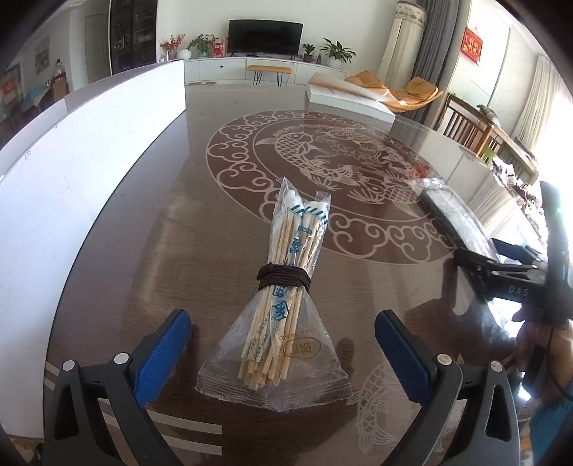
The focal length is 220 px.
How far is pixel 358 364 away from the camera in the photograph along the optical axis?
117mm

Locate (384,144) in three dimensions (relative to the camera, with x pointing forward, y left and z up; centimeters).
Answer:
(31.6, -17.7, 17.8)

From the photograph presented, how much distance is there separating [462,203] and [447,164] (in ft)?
0.60

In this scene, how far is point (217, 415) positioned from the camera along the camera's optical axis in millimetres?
90

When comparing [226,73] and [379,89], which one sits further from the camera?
[226,73]

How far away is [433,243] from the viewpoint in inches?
7.43

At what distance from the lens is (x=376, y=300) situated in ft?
0.47

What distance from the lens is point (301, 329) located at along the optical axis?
0.13 meters

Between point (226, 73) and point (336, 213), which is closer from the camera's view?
point (336, 213)

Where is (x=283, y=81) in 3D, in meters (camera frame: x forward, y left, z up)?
(2.125, -0.028, 2.029)

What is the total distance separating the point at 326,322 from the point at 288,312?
1.48 inches

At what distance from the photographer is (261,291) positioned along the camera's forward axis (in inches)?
4.54

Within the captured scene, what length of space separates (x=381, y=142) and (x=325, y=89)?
22.5cm

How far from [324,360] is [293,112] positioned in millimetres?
380

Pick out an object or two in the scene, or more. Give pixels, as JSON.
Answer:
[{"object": "long white board", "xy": [82, 172]}]

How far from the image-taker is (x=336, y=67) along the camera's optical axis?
1960 millimetres

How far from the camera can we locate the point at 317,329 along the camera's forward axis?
0.13 metres

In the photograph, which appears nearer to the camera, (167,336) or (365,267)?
(167,336)
